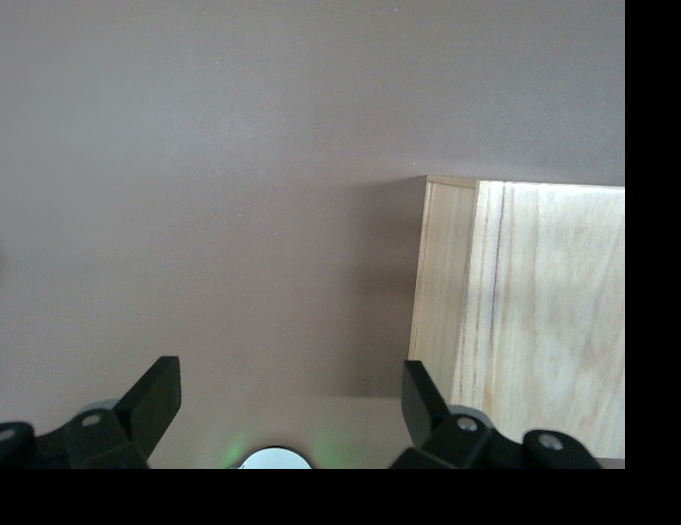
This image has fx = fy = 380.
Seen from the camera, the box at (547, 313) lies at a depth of 446 millimetres.
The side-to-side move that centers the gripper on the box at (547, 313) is 285 millimetres to the right.
